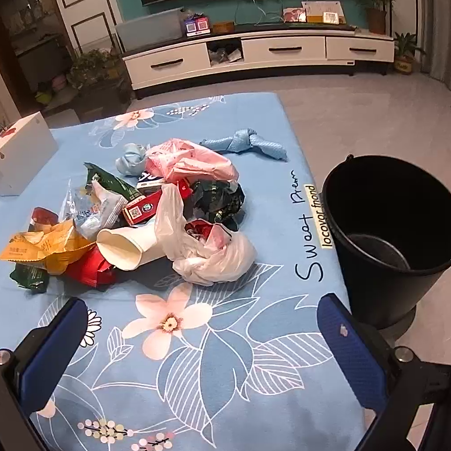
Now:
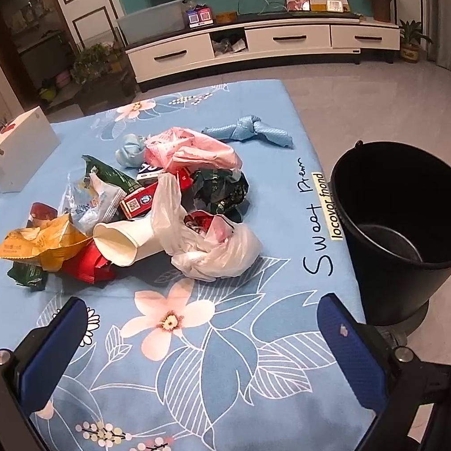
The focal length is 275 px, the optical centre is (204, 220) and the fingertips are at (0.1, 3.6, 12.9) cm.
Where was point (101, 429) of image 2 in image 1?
[103, 426]
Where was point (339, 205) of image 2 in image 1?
[329, 216]
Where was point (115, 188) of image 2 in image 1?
[117, 196]
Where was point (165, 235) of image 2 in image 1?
[168, 242]
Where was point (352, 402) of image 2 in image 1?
[349, 401]
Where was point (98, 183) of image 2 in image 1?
[100, 190]
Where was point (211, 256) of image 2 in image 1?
[211, 262]
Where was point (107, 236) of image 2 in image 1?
[110, 242]
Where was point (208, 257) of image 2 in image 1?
[207, 263]
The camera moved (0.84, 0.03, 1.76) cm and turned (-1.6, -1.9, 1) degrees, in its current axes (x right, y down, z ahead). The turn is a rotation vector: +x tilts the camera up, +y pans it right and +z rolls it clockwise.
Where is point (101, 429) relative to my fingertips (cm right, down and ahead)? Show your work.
In image 1: (103, 426)
Lens distortion: too large to triangulate
Estimated depth ≈ 18.7 cm
Right of the camera ≈ -9.6 cm
Down from the camera ≈ 19.5 cm
Offset = (right, down, depth) - fingertips = (-9.6, 19.5, 18.7) - (0.1, 3.6, 12.9) = (-9.7, 15.9, 5.8) cm
Between the fingers? no
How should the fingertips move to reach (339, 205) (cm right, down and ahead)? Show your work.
In image 1: (329, 216)
Lens distortion: too large to triangulate
Estimated depth ≈ 28.0 cm
Right of the camera ≈ 14.9 cm
Down from the camera ≈ -1.6 cm
Offset = (right, down, depth) - fingertips = (14.9, -1.6, 28.0) - (0.1, 3.6, 12.9) = (14.8, -5.2, 15.1) cm
Between the fingers? no
